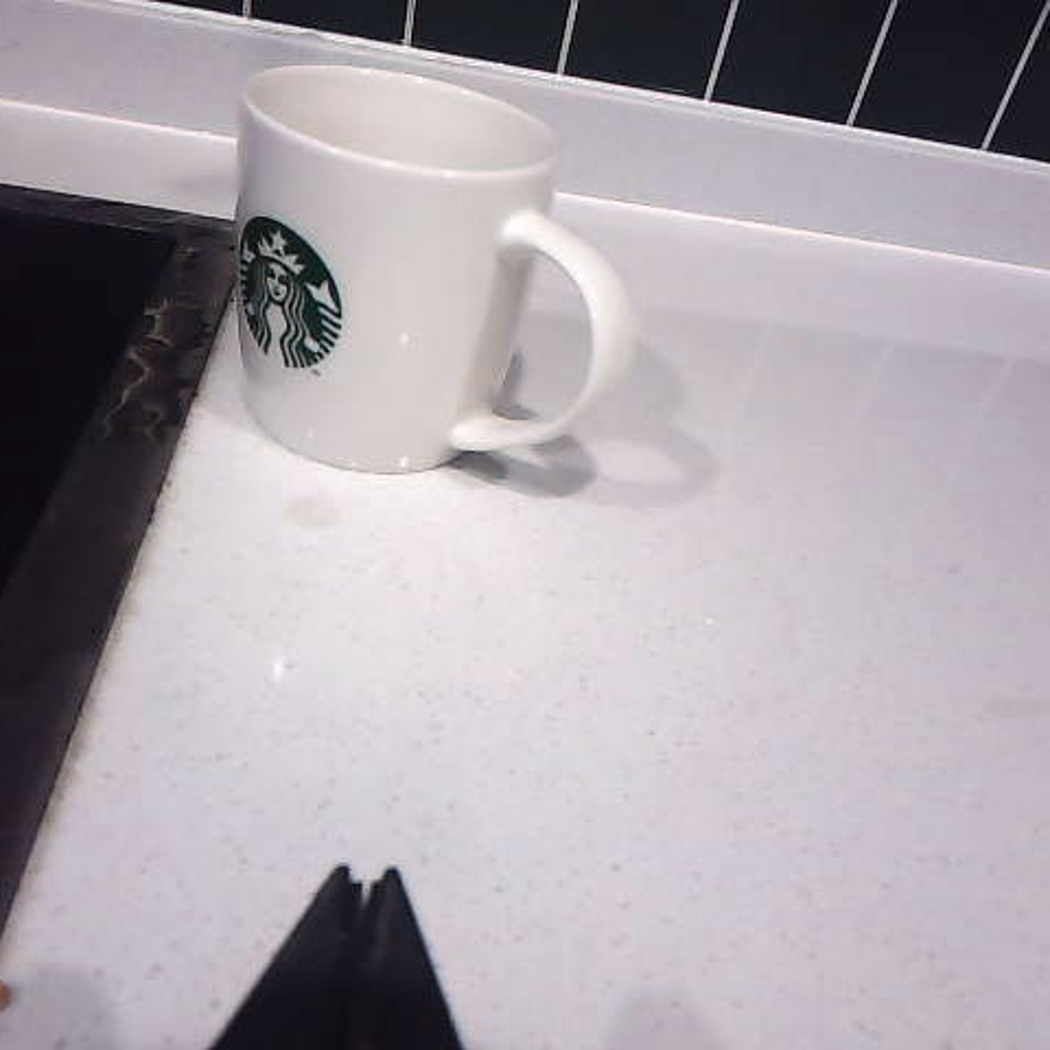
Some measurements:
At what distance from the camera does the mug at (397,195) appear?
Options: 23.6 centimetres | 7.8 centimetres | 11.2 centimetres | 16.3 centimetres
23.6 centimetres
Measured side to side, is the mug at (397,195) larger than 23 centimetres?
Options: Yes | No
No
